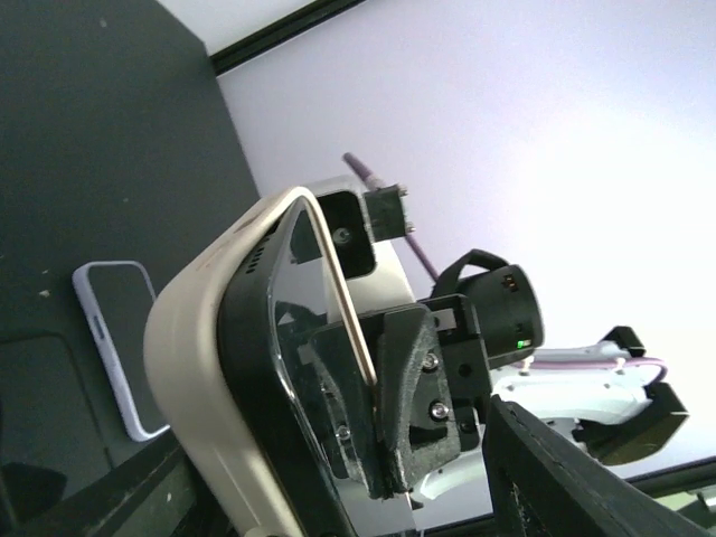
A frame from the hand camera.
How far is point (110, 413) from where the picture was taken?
33.3cm
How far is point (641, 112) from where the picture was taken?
75.5cm
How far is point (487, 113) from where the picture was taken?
80.1cm
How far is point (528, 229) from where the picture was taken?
79.4cm
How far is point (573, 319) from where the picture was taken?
78.6cm
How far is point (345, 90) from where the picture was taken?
85.3cm
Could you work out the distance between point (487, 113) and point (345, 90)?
27.4cm
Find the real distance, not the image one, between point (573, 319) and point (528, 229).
17.9cm
